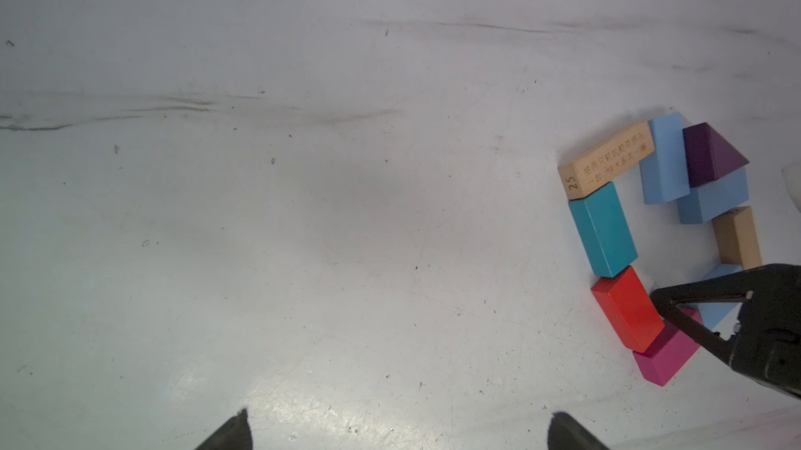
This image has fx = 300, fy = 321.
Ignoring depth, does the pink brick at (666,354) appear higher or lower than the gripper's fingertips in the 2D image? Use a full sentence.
The pink brick at (666,354) is higher in the 2D image.
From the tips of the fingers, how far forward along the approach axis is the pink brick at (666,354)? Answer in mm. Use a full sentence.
Only counting the approach direction, the pink brick at (666,354) is forward of the fingertip plane by 115 mm.
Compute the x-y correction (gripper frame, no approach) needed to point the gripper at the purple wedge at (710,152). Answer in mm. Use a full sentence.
Aligning the claw with the purple wedge at (710,152) in the end effector's frame takes 238 mm to the right and 51 mm up.
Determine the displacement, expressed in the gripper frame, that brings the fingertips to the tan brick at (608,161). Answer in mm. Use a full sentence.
Using the gripper's own axes, the move from the fingertips to the tan brick at (608,161) is 158 mm to the right, 47 mm up and 156 mm forward.
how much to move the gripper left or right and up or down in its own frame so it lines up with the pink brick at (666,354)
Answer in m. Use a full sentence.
The alignment correction needed for the pink brick at (666,354) in the end effector's frame is 0.220 m to the right and 0.084 m down.
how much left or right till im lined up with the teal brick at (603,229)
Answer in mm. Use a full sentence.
The TCP must translate sideways to align with the teal brick at (603,229), by 155 mm to the right.
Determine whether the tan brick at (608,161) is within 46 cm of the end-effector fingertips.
yes
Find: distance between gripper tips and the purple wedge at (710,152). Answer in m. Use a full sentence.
The purple wedge at (710,152) is located 0.294 m from the end effector's fingertips.
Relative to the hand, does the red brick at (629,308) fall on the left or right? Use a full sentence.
The lateral correction needed for the red brick at (629,308) is to the right.
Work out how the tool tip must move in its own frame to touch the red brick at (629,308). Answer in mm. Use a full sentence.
Measured from the fingertips in gripper coordinates, the red brick at (629,308) lies 180 mm to the right, 46 mm down and 120 mm forward.
